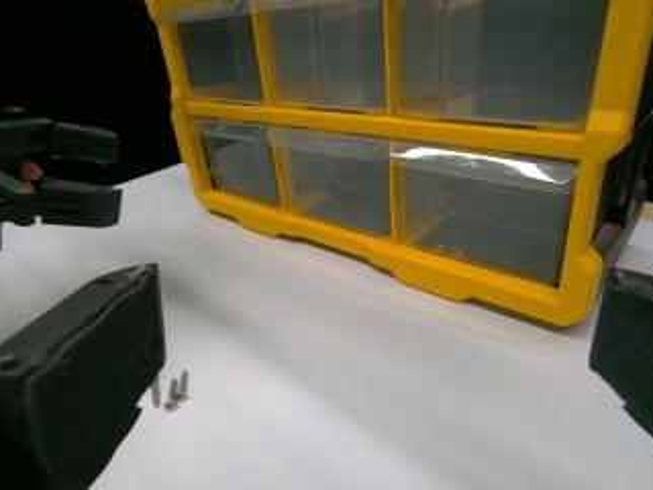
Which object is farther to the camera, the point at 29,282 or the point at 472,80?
the point at 29,282

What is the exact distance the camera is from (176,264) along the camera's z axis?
1.322 feet

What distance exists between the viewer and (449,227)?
300 millimetres

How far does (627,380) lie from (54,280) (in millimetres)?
437

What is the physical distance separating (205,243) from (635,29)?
1.187 ft

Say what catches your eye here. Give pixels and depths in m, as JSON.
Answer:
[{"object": "organizer", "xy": [470, 276], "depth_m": 0.289}]

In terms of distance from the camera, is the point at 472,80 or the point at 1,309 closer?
the point at 472,80

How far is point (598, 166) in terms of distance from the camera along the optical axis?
0.216m

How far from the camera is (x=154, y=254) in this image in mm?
424

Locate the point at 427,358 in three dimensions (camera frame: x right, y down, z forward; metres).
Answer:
(0.059, 0.066, 0.260)

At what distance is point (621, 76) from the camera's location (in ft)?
0.642

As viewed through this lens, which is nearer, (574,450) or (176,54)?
(574,450)

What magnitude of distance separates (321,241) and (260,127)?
4.32 inches

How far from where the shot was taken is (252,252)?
0.406 metres

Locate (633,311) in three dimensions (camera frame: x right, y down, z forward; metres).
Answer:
(0.056, 0.012, 0.079)

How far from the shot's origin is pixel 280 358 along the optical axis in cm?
27.6

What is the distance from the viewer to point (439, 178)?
28.8 centimetres

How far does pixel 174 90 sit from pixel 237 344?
0.277 m
